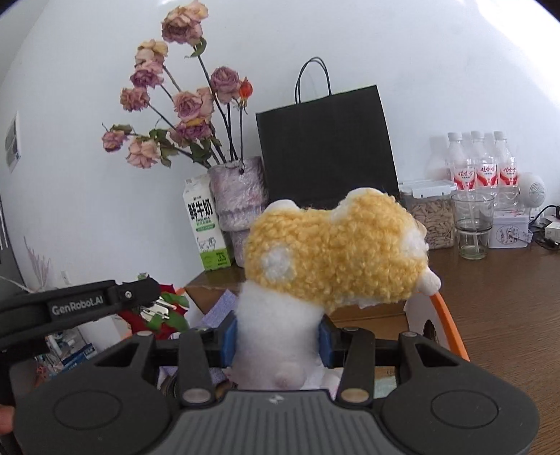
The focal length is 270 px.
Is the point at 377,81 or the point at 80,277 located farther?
the point at 80,277

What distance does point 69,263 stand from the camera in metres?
1.113

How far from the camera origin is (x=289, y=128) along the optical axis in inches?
20.22

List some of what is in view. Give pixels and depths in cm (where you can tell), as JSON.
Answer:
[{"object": "ornament", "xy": [168, 314], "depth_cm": 19.3}, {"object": "wooden table", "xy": [512, 299]}, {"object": "glass", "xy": [472, 227]}, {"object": "purple cloth", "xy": [222, 307]}]

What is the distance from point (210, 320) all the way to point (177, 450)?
318 mm

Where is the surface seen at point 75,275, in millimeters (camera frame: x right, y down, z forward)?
(-1096, 227, 1120)

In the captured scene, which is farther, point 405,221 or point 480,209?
point 480,209

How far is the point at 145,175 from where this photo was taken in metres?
0.778

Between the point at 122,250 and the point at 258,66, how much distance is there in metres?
0.808

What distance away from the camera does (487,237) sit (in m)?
0.390

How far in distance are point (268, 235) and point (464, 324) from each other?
0.283 meters

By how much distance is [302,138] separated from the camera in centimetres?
50.9

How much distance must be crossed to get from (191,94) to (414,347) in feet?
1.656

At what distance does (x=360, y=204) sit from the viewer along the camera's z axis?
0.112 metres

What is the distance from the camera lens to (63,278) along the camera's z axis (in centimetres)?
118.7

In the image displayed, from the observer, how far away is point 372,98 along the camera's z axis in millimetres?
425

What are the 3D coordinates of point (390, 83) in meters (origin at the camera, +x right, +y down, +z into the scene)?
(0.246, -0.329, 0.505)

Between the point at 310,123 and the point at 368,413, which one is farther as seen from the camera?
the point at 310,123
